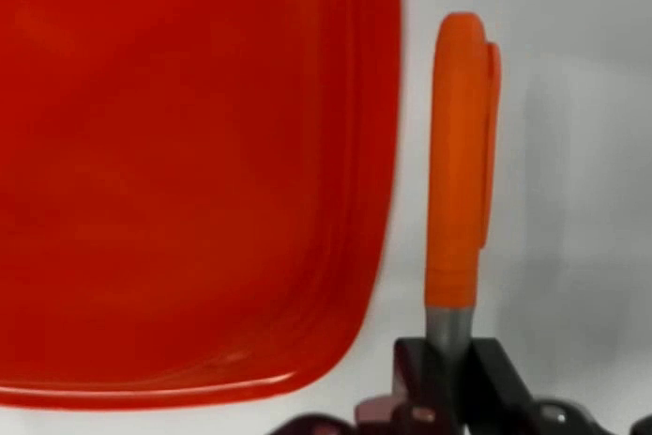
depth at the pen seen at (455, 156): 15 centimetres
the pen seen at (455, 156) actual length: 8 centimetres
